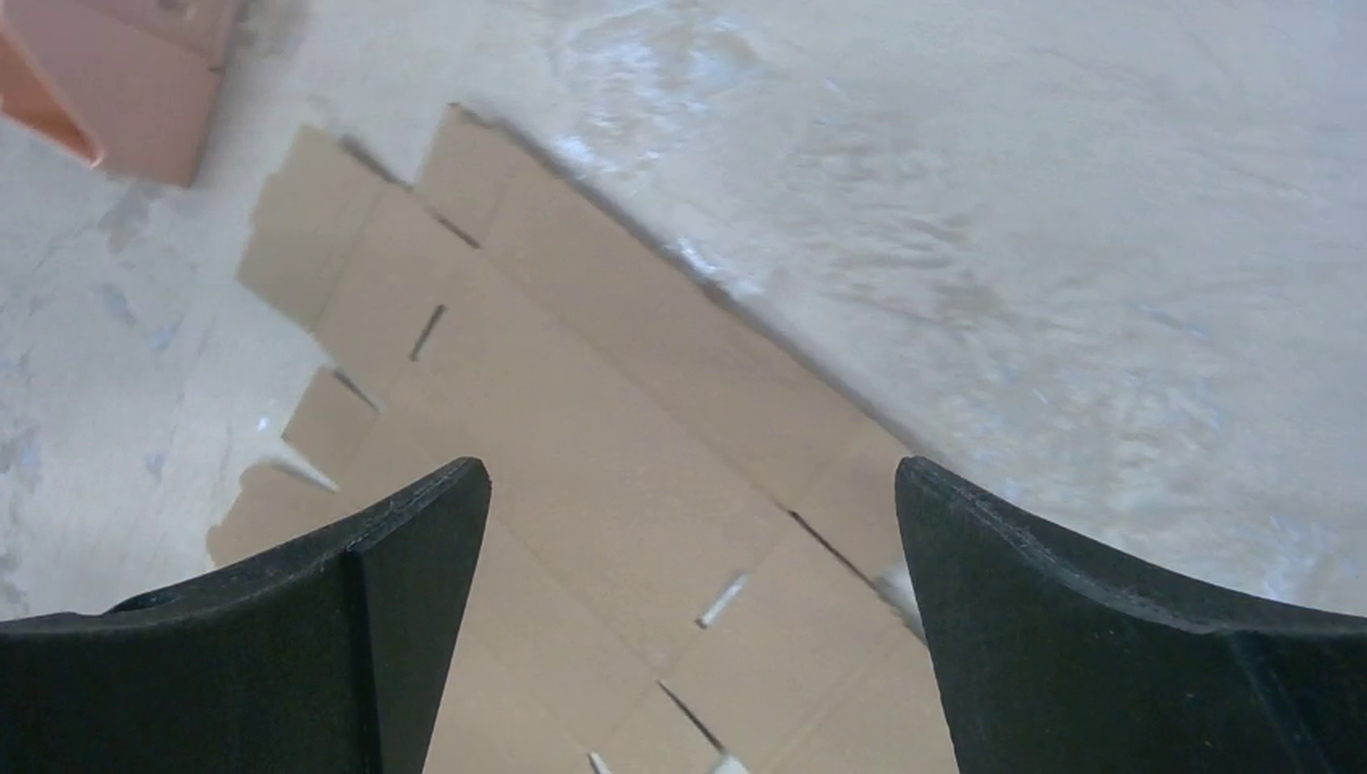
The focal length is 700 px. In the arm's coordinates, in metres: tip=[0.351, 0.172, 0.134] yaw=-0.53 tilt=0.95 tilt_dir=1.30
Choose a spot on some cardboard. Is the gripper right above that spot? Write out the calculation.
Cardboard: at (539, 353)
Where the gripper would land: (800, 441)
Gap right in the picture: about -0.113 m
Gap up in the picture: about 0.036 m
Picture right, in the arm's axes = (cos(yaw), sin(yaw)) = (cos(-0.53), sin(-0.53)) = (0.863, -0.506)
Picture up, in the arm's axes = (-sin(yaw), cos(yaw)) = (0.506, 0.863)
Move = gap right * picture right + gap up * picture up = -0.113 * (0.863, -0.506) + 0.036 * (0.506, 0.863) = (-0.079, 0.088) m
Goal = tip + move = (0.351, 0.172) + (-0.079, 0.088) = (0.272, 0.260) m
Length of the move = sqrt((-0.079)^2 + 0.088^2) = 0.118 m
Lined up (within 0.02 m)? 0.118 >= 0.02, so no
